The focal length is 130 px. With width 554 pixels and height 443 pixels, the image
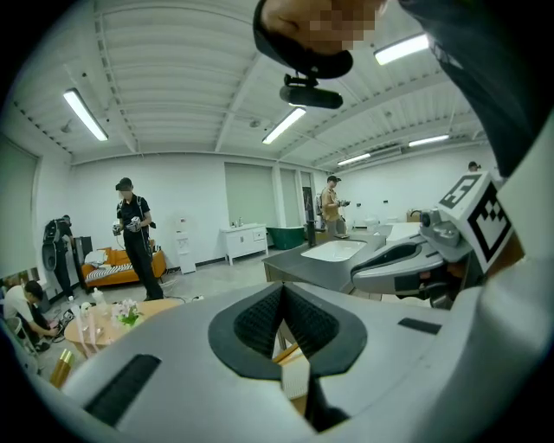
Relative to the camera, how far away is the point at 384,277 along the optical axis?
109mm

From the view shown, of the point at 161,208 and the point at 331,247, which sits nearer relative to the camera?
the point at 331,247

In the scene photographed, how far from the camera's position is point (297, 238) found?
368.0cm

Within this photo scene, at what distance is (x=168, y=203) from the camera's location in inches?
90.62

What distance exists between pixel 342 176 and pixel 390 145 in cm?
234.4

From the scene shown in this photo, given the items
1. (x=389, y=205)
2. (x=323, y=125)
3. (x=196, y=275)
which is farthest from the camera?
(x=389, y=205)

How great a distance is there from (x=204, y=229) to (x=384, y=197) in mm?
5936

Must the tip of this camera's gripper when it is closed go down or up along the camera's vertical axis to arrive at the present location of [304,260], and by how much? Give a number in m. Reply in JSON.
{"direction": "down", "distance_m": 0.155}

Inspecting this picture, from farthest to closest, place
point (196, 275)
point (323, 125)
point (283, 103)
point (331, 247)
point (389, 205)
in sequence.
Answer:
point (389, 205), point (323, 125), point (196, 275), point (283, 103), point (331, 247)

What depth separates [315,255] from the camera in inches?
29.73

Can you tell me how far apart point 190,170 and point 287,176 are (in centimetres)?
300.6

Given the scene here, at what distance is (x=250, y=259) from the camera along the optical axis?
116.01 inches

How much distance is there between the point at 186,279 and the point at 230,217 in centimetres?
176.2

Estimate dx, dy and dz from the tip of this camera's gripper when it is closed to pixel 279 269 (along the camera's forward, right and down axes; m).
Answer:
(0.484, -0.017, 0.182)

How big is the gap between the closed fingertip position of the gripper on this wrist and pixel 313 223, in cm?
81.6

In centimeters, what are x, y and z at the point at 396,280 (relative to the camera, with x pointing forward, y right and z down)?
(10.0, 11.7, 6.2)

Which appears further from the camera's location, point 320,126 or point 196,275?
point 320,126

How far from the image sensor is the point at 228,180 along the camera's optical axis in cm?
321.5

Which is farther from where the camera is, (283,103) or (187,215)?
(187,215)

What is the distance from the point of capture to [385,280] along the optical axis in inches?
4.26

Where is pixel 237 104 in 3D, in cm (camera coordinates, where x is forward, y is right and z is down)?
(149.2, -63.5, -168.9)

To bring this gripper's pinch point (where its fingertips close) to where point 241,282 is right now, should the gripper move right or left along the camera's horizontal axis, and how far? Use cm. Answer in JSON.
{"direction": "left", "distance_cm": 62.8}

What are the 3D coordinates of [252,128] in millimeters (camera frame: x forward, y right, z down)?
(2419, -611, -1940)

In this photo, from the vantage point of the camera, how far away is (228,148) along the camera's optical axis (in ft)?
9.69

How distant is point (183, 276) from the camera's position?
2085mm

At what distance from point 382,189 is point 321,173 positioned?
254.0 cm

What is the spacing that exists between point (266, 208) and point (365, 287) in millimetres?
3817
